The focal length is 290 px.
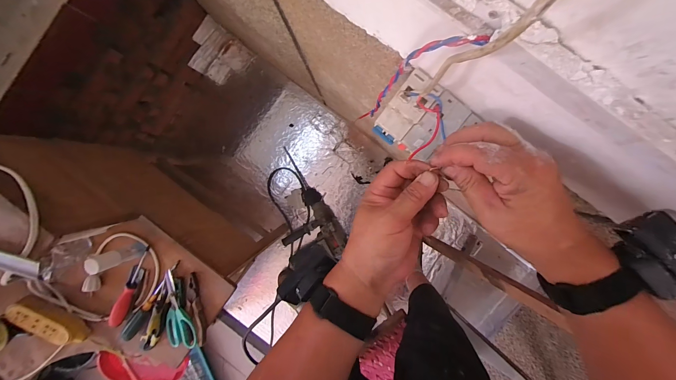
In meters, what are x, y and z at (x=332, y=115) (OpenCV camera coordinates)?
(-0.022, -0.284, 1.094)

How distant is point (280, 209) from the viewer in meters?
1.15

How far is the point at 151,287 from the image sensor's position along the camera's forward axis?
0.68m

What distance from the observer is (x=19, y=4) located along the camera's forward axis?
0.56m

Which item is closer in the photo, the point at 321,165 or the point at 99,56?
the point at 99,56

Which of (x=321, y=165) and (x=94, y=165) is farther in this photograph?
(x=321, y=165)

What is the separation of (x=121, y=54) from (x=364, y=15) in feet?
2.87

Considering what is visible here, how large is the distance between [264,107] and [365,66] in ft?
2.56

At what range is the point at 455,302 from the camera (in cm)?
118.2

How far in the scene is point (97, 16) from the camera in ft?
2.24

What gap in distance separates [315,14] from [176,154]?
3.703ft

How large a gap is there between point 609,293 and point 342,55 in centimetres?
41.8

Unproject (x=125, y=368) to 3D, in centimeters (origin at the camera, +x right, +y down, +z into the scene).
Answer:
(-66.5, 55.8, 89.7)

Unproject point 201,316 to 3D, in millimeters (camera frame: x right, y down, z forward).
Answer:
(-318, 294, 666)

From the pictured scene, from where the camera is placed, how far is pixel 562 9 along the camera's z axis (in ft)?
0.48

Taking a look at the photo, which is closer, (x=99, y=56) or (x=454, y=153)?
(x=454, y=153)

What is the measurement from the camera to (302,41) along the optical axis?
527 millimetres

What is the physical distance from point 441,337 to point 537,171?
60.5 cm

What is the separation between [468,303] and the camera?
115.0 cm

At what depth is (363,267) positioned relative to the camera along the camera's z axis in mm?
275

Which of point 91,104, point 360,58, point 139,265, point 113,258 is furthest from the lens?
point 91,104

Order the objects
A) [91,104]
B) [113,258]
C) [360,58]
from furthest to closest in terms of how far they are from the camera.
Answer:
[91,104], [113,258], [360,58]

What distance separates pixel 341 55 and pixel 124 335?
800 mm
